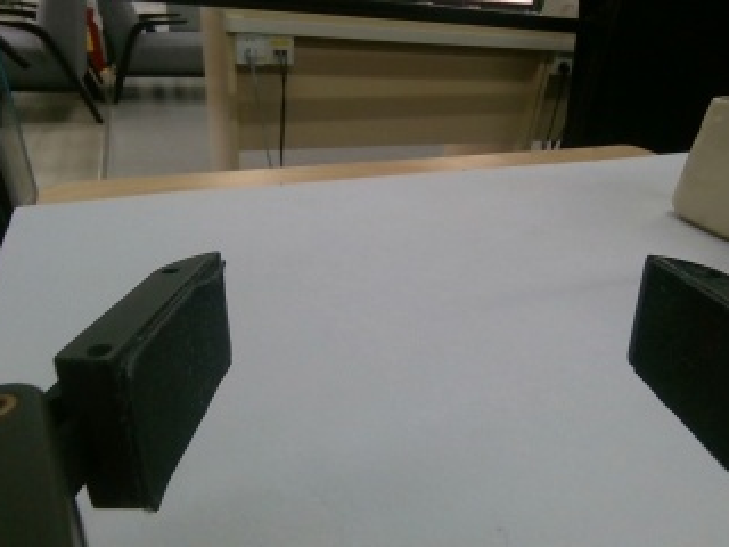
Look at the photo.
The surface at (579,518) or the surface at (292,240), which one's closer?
The surface at (579,518) is the nearer one.

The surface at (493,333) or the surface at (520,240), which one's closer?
The surface at (493,333) is the nearer one.

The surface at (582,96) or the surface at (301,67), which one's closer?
The surface at (582,96) is the nearer one.

